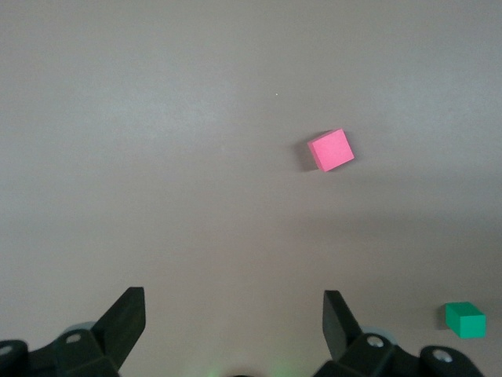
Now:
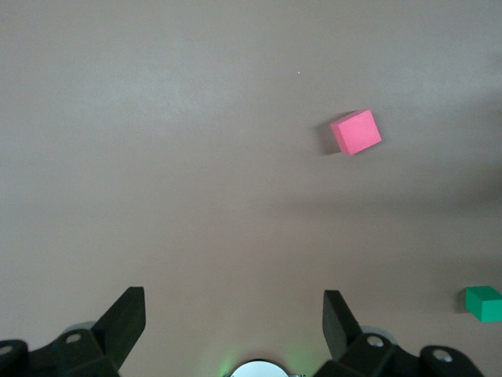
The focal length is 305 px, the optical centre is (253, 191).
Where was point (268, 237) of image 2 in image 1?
[249, 252]
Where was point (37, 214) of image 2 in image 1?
[26, 228]
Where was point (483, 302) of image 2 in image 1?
[461, 318]
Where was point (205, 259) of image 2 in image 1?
[188, 273]
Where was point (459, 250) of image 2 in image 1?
[437, 266]
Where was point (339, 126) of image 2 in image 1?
[314, 144]
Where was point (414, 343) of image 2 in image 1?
hidden
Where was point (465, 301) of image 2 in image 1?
[445, 317]
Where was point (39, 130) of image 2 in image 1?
[32, 147]
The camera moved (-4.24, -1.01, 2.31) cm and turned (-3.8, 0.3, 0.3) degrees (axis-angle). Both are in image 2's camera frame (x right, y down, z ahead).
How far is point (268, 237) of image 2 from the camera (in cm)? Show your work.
Match in image 1: (249, 252)
Lens distortion: small
Without the rotation = (249, 252) rotated by (3.8, -0.3, -0.3) degrees = (248, 231)
Shift in x = 248 − 268 = -20 px
Pixels from centre = 248 − 253 = -5 px
Depth = (focal length × move right − pixels from centre × move ahead) / shift = (305 × (-4.24) − (-5) × 2.31) / (-20) = (-1293.2 − (-11.55)) / (-20) = -1281.65 / (-20) = 64.1 cm
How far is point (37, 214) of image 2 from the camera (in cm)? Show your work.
Match in image 1: (26, 228)
Lens distortion: small
Without the rotation = (26, 228) rotated by (3.8, -0.3, -0.3) degrees = (25, 209)
Shift in x = 25 − 37 = -12 px
Pixels from centre = 25 − 253 = -228 px
Depth = (focal length × move right − pixels from centre × move ahead) / shift = (305 × (-4.24) − (-228) × 2.31) / (-12) = (-1293.2 − (-526.68)) / (-12) = -766.52 / (-12) = 63.9 cm
